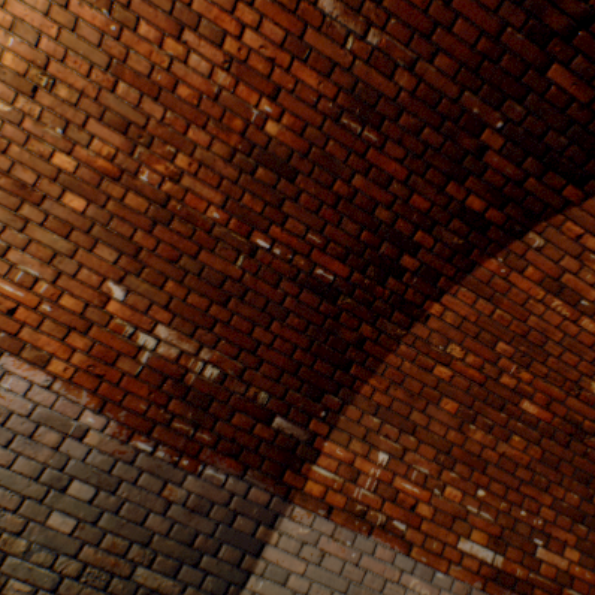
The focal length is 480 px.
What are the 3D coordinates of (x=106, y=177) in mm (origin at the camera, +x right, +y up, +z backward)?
(-1163, 738, -3292)

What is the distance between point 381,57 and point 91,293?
2242 millimetres

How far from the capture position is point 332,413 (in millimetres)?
3237

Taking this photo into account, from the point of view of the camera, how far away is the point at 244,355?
10.7 ft

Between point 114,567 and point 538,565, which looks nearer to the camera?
point 114,567

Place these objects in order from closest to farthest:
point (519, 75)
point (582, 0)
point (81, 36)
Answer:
point (582, 0), point (519, 75), point (81, 36)

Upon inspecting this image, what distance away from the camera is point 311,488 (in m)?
3.10

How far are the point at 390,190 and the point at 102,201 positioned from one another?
1.83 metres

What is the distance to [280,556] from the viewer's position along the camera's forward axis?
294 cm

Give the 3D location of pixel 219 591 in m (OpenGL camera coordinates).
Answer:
(-0.46, -1.76, -2.84)

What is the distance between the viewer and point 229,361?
127 inches

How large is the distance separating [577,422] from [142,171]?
11.7ft

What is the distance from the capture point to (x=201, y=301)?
3.28 m

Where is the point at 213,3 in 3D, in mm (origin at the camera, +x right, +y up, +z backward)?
(-445, 1638, -2936)

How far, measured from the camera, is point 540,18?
2.37 meters

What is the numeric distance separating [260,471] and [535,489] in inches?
81.5

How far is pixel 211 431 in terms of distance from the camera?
3100 mm

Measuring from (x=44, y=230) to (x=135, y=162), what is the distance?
694 mm

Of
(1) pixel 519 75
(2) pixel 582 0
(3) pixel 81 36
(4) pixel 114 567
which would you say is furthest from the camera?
(3) pixel 81 36

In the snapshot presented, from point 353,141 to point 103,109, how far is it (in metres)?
1.54

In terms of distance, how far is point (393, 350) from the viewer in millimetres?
3323

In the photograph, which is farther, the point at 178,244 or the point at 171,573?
the point at 178,244
